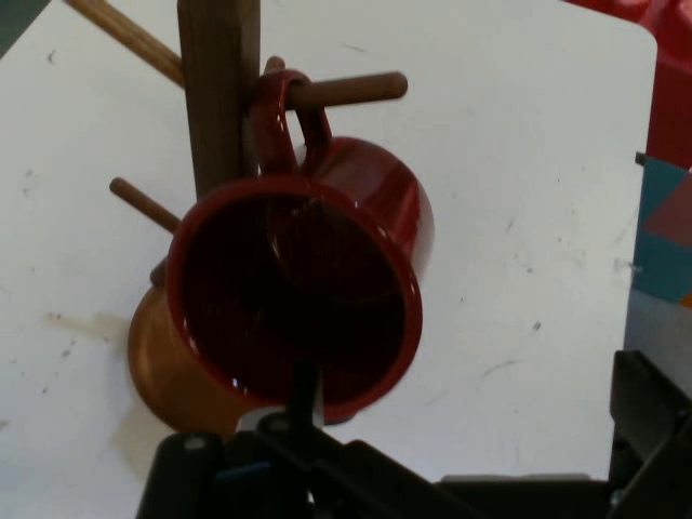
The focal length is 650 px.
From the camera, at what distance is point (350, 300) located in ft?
1.028

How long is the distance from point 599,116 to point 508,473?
1.202 ft

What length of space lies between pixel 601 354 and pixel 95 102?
1.560ft

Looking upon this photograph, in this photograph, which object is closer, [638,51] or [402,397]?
[402,397]

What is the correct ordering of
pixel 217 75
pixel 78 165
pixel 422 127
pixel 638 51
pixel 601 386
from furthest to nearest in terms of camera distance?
pixel 638 51, pixel 422 127, pixel 78 165, pixel 601 386, pixel 217 75

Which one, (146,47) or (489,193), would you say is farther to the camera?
(489,193)

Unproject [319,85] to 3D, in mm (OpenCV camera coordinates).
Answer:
(-10, -63, 237)

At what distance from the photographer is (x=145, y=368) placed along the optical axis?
0.450 m

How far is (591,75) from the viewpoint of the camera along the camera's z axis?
26.33 inches

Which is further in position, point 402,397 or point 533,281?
point 533,281

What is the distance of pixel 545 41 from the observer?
2.251 feet

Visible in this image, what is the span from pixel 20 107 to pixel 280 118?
0.426 meters

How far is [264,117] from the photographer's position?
0.240 metres

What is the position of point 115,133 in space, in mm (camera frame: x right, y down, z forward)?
(-200, -108, 568)

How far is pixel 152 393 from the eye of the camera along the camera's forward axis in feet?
1.452

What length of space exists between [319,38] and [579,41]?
0.273m

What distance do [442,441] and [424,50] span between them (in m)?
0.393

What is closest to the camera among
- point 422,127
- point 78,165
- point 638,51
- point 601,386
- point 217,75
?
point 217,75

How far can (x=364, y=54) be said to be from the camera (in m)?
0.650

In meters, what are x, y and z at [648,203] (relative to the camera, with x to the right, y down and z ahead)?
(0.457, -0.083, 1.000)

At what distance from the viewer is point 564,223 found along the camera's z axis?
1.882 ft

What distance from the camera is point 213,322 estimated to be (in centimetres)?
27.4

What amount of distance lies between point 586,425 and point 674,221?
0.642 meters
